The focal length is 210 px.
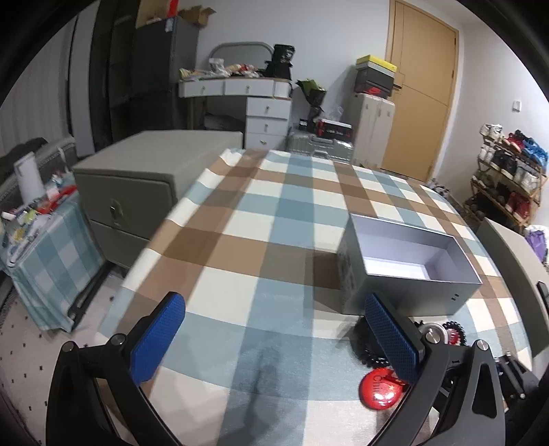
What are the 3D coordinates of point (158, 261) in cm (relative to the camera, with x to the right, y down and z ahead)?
(-14.2, 3.2, 22.8)

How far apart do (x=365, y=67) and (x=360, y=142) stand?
684 millimetres

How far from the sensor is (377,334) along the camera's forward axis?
3.37 inches

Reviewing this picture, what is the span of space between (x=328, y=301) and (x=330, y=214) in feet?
0.583

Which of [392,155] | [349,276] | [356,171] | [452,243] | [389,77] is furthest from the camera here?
[392,155]

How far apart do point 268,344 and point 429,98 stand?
100.99 inches

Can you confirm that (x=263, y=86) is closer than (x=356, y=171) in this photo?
No

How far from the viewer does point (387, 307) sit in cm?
8.6

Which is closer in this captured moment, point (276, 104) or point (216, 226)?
point (216, 226)

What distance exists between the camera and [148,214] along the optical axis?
1.256 ft

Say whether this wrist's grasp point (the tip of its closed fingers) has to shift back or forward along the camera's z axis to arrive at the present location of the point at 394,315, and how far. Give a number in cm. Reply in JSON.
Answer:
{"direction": "back", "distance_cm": 5.1}

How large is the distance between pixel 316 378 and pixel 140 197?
42.4 centimetres

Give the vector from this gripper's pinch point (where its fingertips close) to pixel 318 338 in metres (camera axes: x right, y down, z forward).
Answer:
(0.042, 0.063, 0.049)

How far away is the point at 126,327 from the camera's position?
6.09 inches

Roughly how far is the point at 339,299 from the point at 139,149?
0.563 meters

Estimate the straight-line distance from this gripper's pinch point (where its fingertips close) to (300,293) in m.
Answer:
0.098

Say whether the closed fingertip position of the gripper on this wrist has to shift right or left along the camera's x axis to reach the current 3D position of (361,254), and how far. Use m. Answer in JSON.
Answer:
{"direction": "right", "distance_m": 0.080}

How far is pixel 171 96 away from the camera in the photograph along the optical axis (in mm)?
1347

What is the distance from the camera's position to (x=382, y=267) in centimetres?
25.9

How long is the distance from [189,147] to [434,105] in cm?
246.0

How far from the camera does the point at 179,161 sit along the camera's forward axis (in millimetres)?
369

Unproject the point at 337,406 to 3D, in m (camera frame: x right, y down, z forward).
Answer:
(0.052, 0.141, 0.126)

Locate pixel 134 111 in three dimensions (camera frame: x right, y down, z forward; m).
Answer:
(-1.340, -1.176, 1.423)

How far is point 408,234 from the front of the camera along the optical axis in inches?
9.50

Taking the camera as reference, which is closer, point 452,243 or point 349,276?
point 349,276

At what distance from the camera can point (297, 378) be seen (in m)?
0.147

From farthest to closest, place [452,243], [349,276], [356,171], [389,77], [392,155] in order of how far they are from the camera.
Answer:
[392,155] → [389,77] → [356,171] → [452,243] → [349,276]
